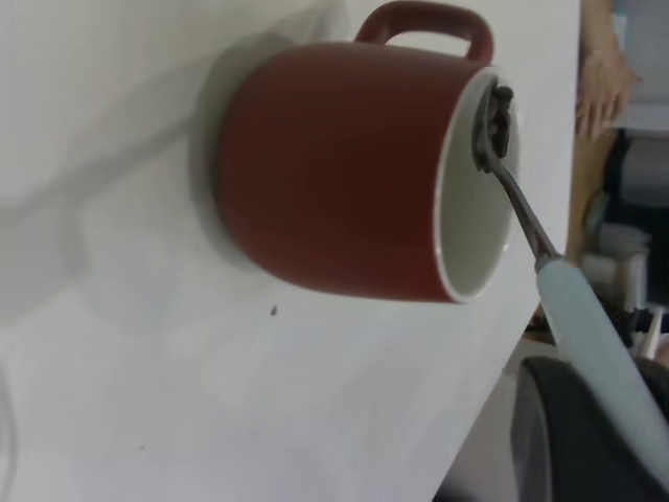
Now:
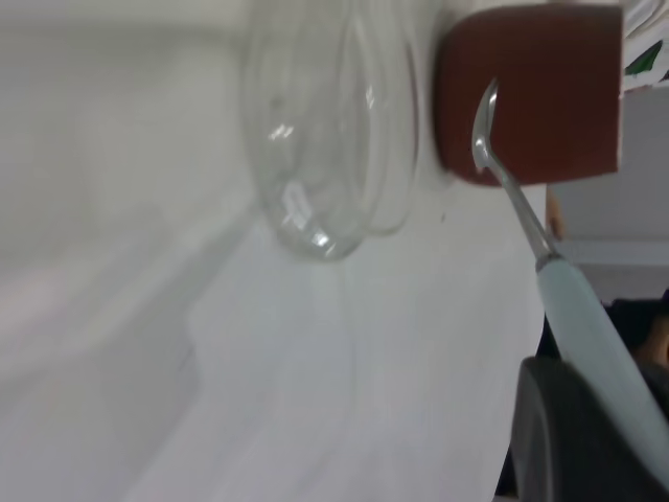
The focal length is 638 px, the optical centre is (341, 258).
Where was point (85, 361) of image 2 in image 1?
out of view
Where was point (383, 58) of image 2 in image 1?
[28, 230]
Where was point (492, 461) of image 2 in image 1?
[426, 467]
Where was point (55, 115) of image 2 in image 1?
out of view
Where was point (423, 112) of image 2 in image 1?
[189, 222]
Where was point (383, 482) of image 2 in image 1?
out of view
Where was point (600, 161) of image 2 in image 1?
[429, 299]
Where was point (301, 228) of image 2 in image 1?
out of view
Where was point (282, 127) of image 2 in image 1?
out of view
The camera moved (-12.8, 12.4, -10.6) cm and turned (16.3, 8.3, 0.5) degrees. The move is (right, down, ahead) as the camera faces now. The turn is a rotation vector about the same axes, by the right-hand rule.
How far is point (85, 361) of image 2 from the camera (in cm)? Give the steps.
Same point in image 1: out of view, so can't triangulate
Estimated depth ≈ 12.6 cm
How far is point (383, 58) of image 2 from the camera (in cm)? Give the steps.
Same point in image 1: (28, 230)
Lens distortion: small
With the camera's turn undone = (28, 230) rotated by (-16.3, -8.3, -0.5) degrees = (-109, 424)
Disparity in x = -109 - 383 = -492 px
Pixels from centre = -109 - 341 = -450 px
Depth = (focal length × move right - pixels from centre × move ahead) / disparity = (638 × (-12.8) - (-450) × (-10.6)) / (-492) = (-8166.4 - 4770) / (-492) = -12936.4 / (-492) = 26.3 cm
